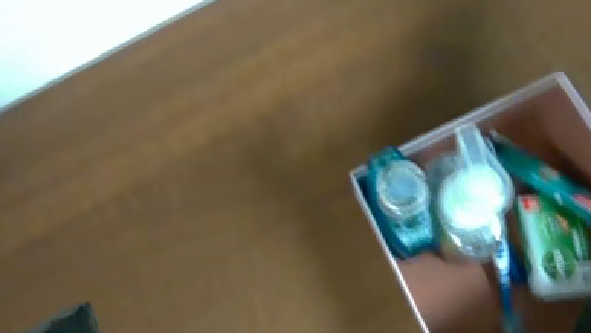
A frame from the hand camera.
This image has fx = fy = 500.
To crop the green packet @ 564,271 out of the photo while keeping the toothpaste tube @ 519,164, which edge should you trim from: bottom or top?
bottom
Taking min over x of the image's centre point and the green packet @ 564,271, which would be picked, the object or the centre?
the centre
